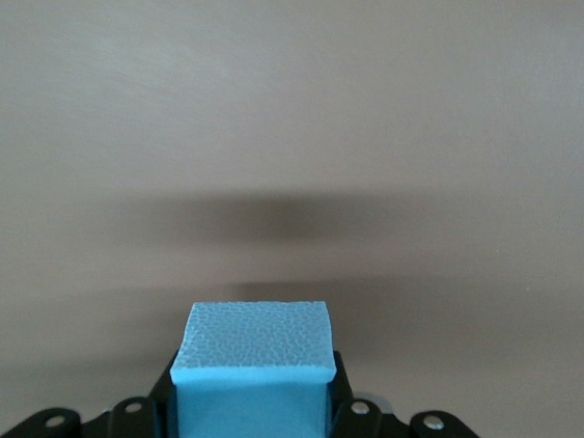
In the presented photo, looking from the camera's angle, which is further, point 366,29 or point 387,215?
point 387,215

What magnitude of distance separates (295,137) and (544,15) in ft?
0.51

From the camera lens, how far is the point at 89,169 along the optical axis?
212 mm

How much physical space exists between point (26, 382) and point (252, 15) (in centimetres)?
24.6

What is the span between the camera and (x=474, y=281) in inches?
10.17

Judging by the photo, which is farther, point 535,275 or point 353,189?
point 535,275

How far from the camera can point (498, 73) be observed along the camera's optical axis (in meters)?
0.23

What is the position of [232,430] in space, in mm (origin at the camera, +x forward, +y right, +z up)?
(127, -19, -67)

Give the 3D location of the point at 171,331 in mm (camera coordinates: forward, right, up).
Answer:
(238, -72, -67)

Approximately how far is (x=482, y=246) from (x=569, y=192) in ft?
0.21

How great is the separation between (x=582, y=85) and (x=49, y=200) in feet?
1.02

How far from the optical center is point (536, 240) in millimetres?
258

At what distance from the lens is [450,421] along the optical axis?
10.7cm

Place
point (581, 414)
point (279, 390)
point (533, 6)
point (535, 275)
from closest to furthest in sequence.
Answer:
point (279, 390) < point (533, 6) < point (535, 275) < point (581, 414)

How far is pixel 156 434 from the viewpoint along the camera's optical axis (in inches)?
3.91

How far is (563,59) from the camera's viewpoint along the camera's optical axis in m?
0.23

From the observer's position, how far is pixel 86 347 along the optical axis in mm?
233
